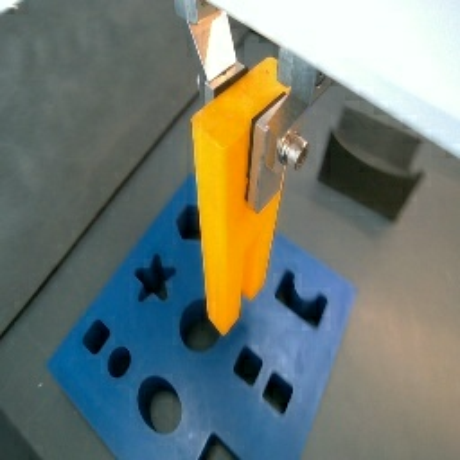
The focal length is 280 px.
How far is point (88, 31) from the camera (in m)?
0.395
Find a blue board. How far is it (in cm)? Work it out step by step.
Position in the image: (256, 392)
Edge pixels: (109, 284), (312, 423)
Size in the image = √((312 - 109)² + (423 - 284)²) = 246 px
Real size ≈ 22.7 cm
Depth = focal length × real size / size in the image = 280 × 22.7 / 246 = 25.8 cm
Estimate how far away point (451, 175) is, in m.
0.429
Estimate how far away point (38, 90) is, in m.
0.354
